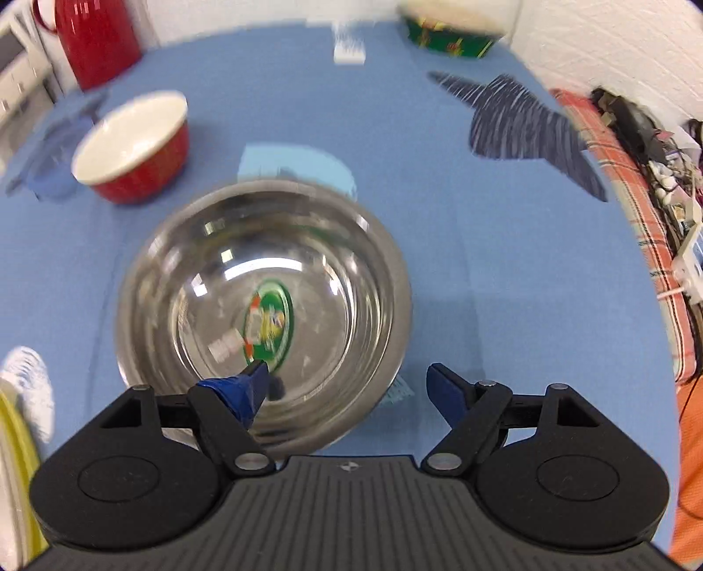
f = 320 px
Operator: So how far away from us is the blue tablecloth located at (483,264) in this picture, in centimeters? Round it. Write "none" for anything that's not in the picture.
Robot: 21 centimetres
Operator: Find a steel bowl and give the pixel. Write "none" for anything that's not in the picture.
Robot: (264,281)
